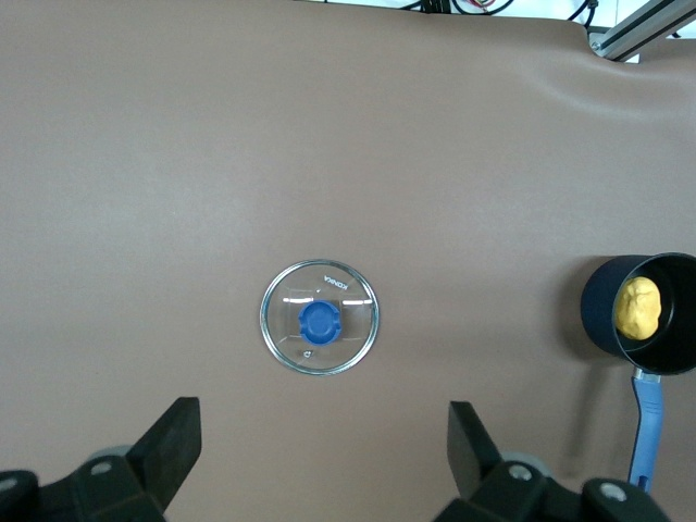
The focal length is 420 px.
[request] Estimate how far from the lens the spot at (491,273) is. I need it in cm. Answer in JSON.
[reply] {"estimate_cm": 64.0}
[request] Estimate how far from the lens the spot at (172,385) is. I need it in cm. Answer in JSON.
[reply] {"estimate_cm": 61.2}
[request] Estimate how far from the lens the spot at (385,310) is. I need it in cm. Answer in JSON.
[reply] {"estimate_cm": 63.0}
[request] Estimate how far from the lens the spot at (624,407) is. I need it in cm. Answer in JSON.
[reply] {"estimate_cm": 66.0}
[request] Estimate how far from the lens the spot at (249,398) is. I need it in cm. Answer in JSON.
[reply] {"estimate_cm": 62.1}
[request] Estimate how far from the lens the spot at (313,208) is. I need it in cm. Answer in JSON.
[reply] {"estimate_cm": 61.8}
